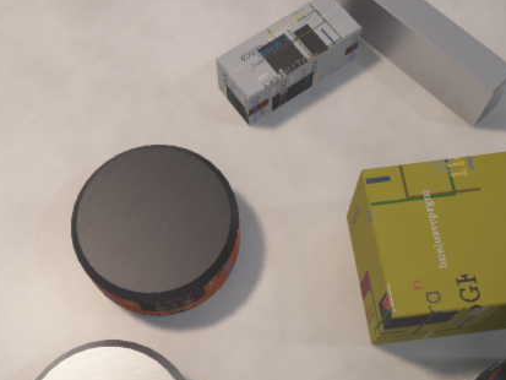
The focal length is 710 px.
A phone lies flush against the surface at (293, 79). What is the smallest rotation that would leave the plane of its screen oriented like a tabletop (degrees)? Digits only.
89
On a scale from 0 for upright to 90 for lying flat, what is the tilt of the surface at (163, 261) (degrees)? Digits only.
90
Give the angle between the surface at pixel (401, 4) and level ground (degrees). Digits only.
0
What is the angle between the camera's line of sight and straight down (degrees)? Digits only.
23
